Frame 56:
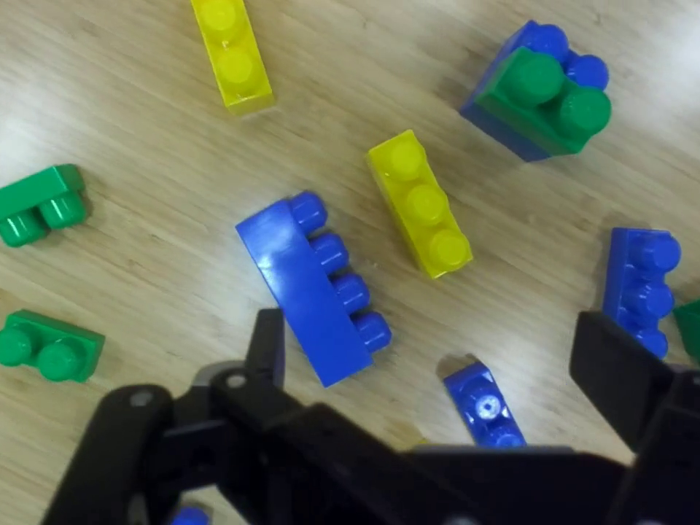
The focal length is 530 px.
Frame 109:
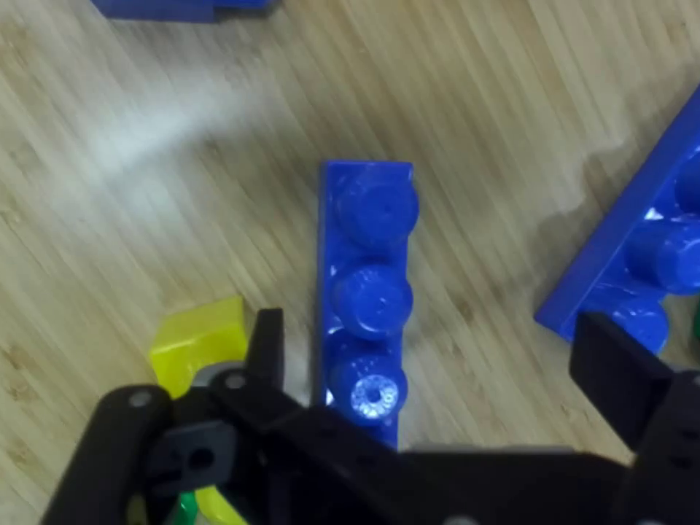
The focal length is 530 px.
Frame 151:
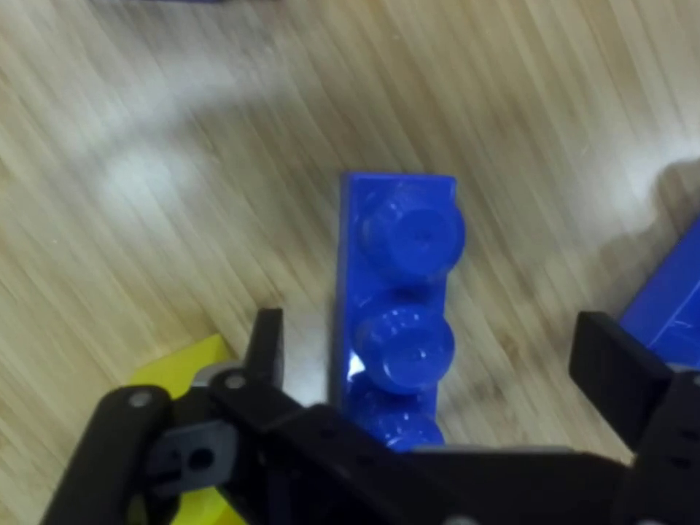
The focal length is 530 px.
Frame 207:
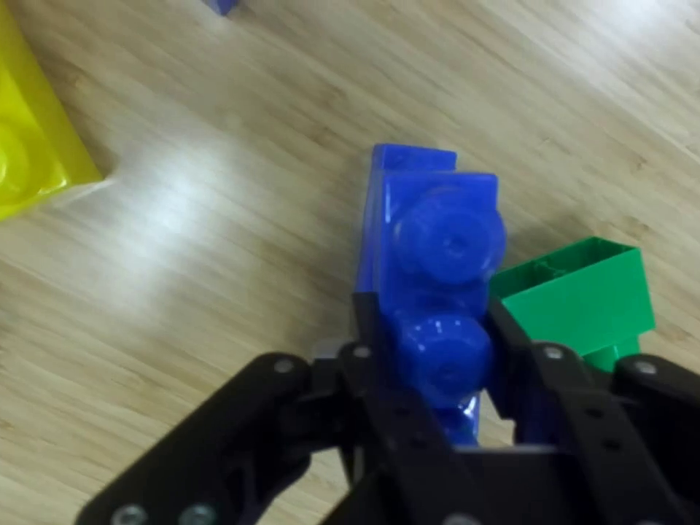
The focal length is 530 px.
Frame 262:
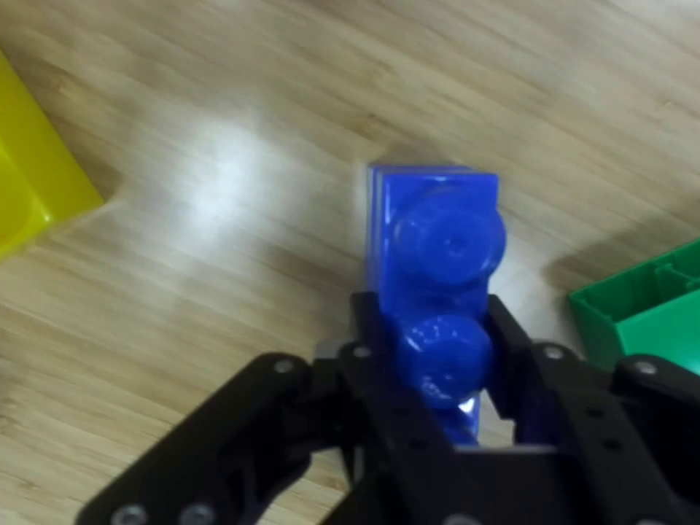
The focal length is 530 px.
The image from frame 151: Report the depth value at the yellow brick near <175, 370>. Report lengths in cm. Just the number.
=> 15.4
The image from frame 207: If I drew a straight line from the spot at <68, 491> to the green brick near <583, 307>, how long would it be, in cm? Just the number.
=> 24.1
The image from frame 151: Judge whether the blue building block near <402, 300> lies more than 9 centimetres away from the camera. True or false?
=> True
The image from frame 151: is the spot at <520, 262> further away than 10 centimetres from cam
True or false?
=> True
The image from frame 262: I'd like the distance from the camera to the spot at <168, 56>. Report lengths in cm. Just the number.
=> 16.9
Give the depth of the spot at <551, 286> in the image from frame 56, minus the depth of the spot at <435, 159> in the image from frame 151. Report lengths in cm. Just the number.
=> 22.8
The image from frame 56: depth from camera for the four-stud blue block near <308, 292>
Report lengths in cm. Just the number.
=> 35.8
